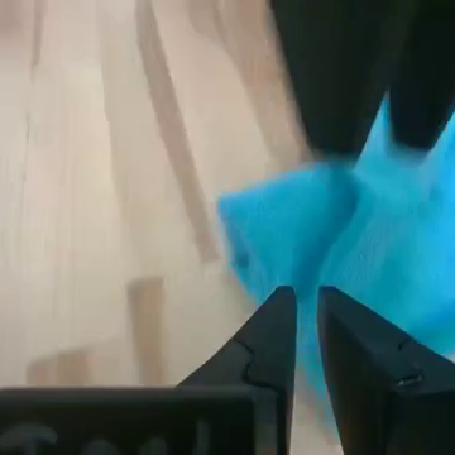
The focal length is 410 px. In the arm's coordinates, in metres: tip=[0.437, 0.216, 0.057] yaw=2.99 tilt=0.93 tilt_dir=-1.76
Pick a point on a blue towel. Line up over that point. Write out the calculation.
Blue towel: at (432, 234)
Spot straight below the gripper: (281, 368)
Gap right in the image ≈ 0.079 m
Gap up in the image ≈ 0.069 m
Image right, in the arm's axes = (cos(yaw), sin(yaw)) = (cos(2.99), sin(2.99)) = (-0.989, 0.151)
Image up, in the arm's axes = (-sin(yaw), cos(yaw)) = (-0.151, -0.989)
Move = gap right · image right + gap up · image up = 0.079 · (-0.989, 0.151) + 0.069 · (-0.151, -0.989) = (-0.089, -0.056) m
Target = tip + move = (0.437, 0.216) + (-0.089, -0.056) = (0.348, 0.160) m
Length of the move = √((-0.089)² + (-0.056)²) = 0.105 m
Lined up before the move (within 0.02 m)? 0.105 ≥ 0.02, so no
